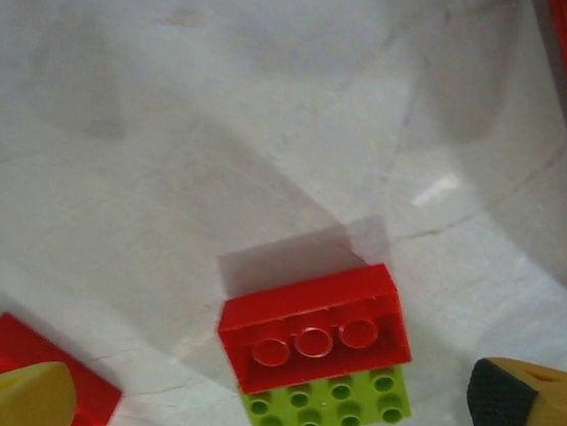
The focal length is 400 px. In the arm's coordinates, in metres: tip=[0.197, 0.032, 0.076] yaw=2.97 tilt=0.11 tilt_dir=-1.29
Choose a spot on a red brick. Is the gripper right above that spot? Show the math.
Red brick: pixel (313, 326)
Where the gripper would land: (278, 260)
Error right in the picture: about 0.012 m
Error up in the picture: about -0.016 m
Picture right, in the arm's axes = (cos(yaw), sin(yaw)) = (cos(2.97), sin(2.97)) = (-0.985, 0.171)
Picture up, in the arm's axes = (-sin(yaw), cos(yaw)) = (-0.171, -0.985)
Move = error right * picture right + error up * picture up = 0.012 * (-0.985, 0.171) + (-0.016) * (-0.171, -0.985) = (-0.009, 0.018) m
Target = tip + move = (0.197, 0.032) + (-0.009, 0.018) = (0.188, 0.050) m
Length of the move = sqrt((-0.009)^2 + 0.018^2) = 0.02012 m
Lined up (within 0.02 m)? 0.02012 >= 0.02, so no
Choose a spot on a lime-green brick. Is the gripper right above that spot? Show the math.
Lime-green brick: pixel (326, 408)
Where the gripper would land: (278, 260)
Error right in the picture: about 0.019 m
Error up in the picture: about -0.056 m
Picture right, in the arm's axes = (cos(yaw), sin(yaw)) = (cos(2.97), sin(2.97)) = (-0.985, 0.171)
Picture up, in the arm's axes = (-sin(yaw), cos(yaw)) = (-0.171, -0.985)
Move = error right * picture right + error up * picture up = 0.019 * (-0.985, 0.171) + (-0.056) * (-0.171, -0.985) = (-0.009, 0.058) m
Target = tip + move = (0.197, 0.032) + (-0.009, 0.058) = (0.188, 0.090) m
Length of the move = sqrt((-0.009)^2 + 0.058^2) = 0.059 m
Lined up (within 0.02 m)? 0.059 >= 0.02, so no
